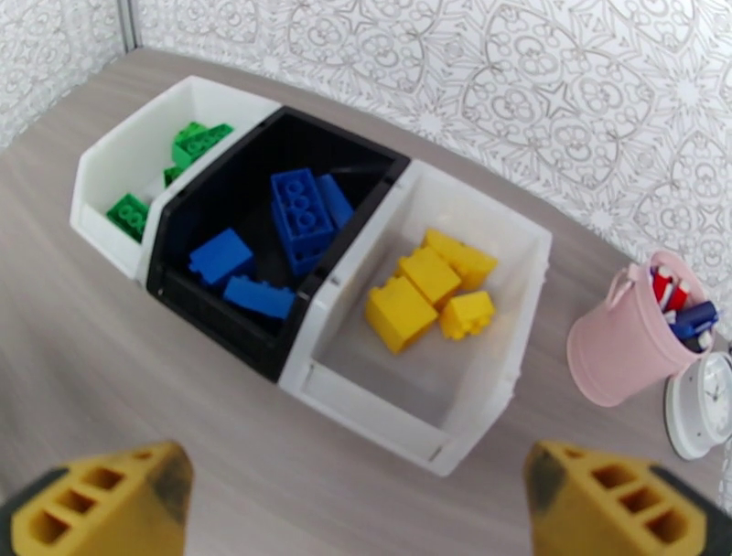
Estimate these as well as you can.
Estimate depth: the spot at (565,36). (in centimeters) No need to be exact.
Close to 27 cm.
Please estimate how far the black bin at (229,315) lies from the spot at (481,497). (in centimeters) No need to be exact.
Around 21 cm, point to point.
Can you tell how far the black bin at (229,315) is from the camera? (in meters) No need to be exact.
Depth: 0.23 m.
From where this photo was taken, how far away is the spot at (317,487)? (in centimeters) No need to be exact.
The depth is 22 cm.
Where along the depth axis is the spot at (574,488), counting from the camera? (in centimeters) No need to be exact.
Looks like 7 cm.
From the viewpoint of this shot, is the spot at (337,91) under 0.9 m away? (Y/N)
Y
